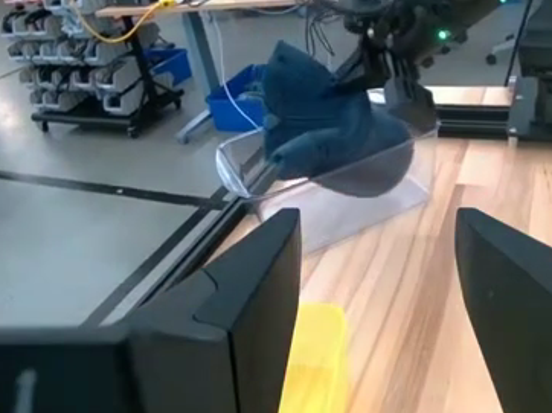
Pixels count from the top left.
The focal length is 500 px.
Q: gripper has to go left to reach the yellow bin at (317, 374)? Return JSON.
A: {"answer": true}
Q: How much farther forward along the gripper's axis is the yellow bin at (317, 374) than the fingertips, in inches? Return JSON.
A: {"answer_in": 9.3}
